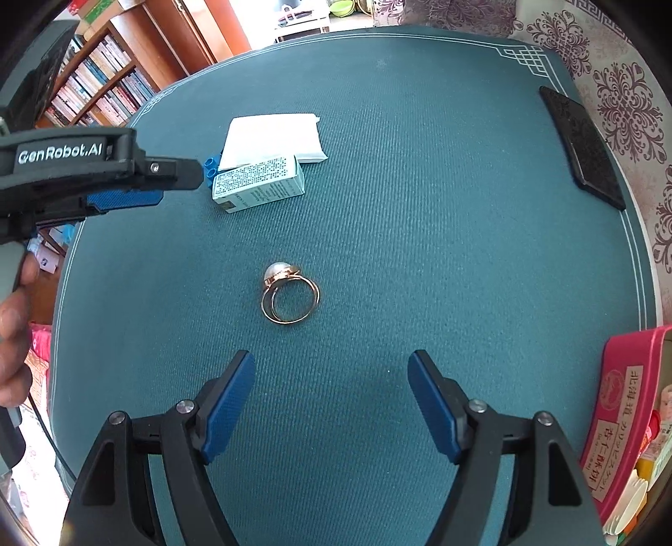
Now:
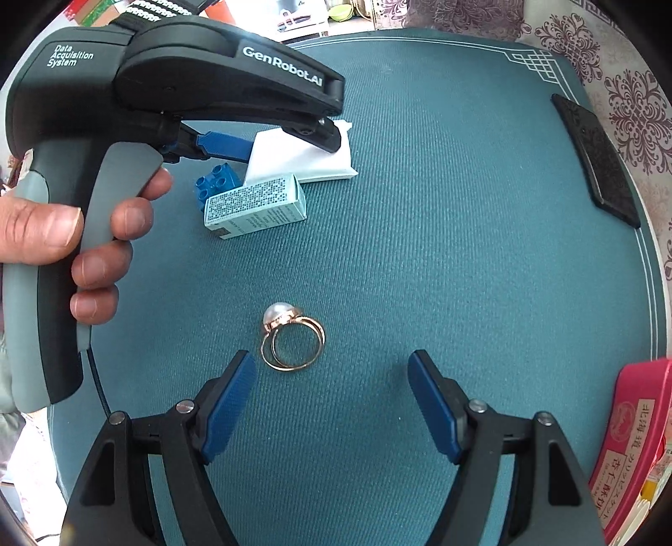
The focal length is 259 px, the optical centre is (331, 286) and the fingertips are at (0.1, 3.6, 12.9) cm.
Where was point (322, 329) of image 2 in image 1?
[317, 287]
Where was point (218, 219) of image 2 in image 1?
[225, 193]
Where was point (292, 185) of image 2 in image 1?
[292, 162]
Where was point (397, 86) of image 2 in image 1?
[390, 79]
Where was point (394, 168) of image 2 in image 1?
[384, 150]
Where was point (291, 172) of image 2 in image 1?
[292, 152]
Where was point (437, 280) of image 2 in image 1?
[422, 244]
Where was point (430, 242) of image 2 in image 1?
[416, 212]
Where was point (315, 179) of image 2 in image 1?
[313, 160]
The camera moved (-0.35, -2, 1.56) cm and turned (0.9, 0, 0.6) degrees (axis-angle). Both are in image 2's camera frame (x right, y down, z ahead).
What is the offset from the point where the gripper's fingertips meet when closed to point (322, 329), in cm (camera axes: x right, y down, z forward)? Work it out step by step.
Match in image 1: (317, 287)
Lens distortion: small
Without the rotation = (317, 287) rotated by (-0.9, 0, -0.6) degrees = (317, 291)
Shift in y = 291 − 329 = -38 px
Pixels from centre = 291 − 286 = 5 px
Depth = (focal length × move down − pixels from centre × move ahead) / shift = (259 × (-2) − 5 × 1.56) / (-38) = (-518 − 7.8) / (-38) = -525.8 / (-38) = 13.8 cm
Right of the camera = (x − centre x) × depth / focal length = (322 − 331) × 13.8 / 259 = -0.5 cm
Down from the camera = (y − centre y) × depth / focal length = (329 − 286) × 13.8 / 259 = 2.3 cm
Offset = (right, down, depth) − fingertips = (-0.5, 2.3, 13.8) − (0.1, 3.6, 12.9) = (-0.6, -1.3, 0.9) cm
Would the fingertips close on that exact spot? maybe
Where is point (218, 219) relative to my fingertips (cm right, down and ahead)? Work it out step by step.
Match in image 1: (225, 193)
Lens distortion: too large to triangulate
Depth ≈ 14.5 cm
Right of the camera ≈ -7.0 cm
Down from the camera ≈ -4.2 cm
Offset = (right, down, depth) − fingertips = (-7.0, -4.2, 14.5) − (0.1, 3.6, 12.9) = (-7.1, -7.8, 1.6) cm
Would the fingertips close on that exact spot? no
